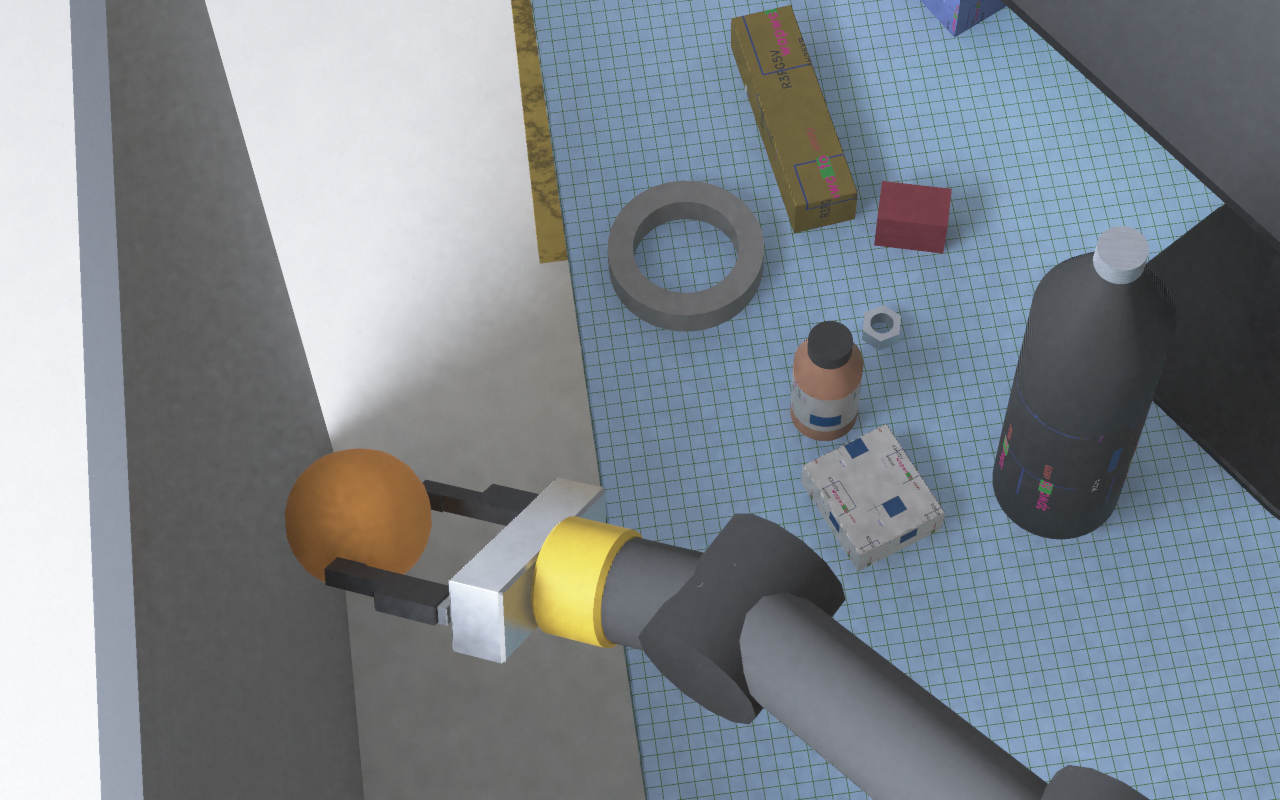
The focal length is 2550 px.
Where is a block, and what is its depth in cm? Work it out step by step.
Pixel: (912, 217)
Opposite edges: (878, 213), (947, 221)
Apparent size = sqrt((947 - 878)**2 + (221 - 213)**2) = 69 px
Real size ~ 4.9 cm
Distance = focal length * real size / apparent size = 2550 * 4.9 / 69 = 181.1 cm
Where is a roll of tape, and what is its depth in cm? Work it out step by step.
Pixel: (680, 207)
Opposite edges: (608, 256), (763, 256)
Apparent size = 763 - 608 = 155 px
Real size ~ 11.0 cm
Distance = focal length * real size / apparent size = 2550 * 11.0 / 155 = 181.0 cm
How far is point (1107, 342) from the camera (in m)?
1.51
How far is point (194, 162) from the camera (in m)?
1.75
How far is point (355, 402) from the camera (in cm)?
266.1
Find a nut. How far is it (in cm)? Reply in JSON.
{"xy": [881, 317], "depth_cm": 180.8}
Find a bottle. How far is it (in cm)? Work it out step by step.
Pixel: (1083, 387)
Opposite edges: (1018, 359), (1150, 403)
Apparent size = sqrt((1150 - 1018)**2 + (403 - 359)**2) = 139 px
Real size ~ 8.5 cm
Distance = focal length * real size / apparent size = 2550 * 8.5 / 139 = 155.9 cm
